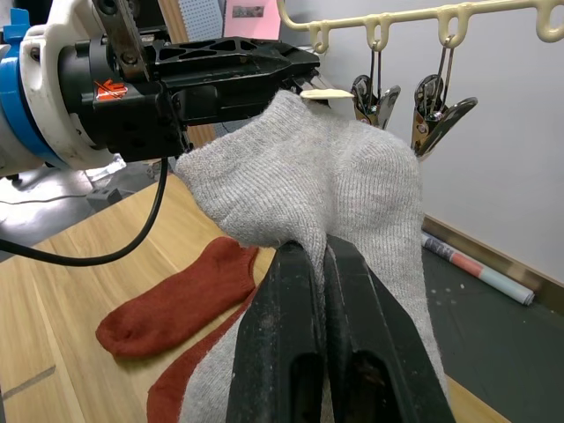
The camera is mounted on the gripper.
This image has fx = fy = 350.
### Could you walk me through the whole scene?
A black gripper in the foreground and a second robot arm on the left are both holding a piece of grey knit fabric above a wood-patterned surface. A reddish-brown sock lies on the surface, and metal clips hang from a cream-coloured rail above. A pale wall and a marker-like tube are on the right.

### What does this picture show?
It shows two robot grippers handling grey knit fabric beneath a hanging rail with clips.

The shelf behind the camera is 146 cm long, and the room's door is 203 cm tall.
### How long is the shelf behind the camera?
The shelf is 146 cm long.

### Which is further into the scene, point <110, 104> or point <89, 321>?
When point <110, 104> and point <89, 321> are compared by camera distance, the farther is point <89, 321>.

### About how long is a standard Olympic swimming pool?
An Olympic swimming pool is 50 metres long.

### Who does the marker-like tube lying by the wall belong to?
Can't tell from the photo.

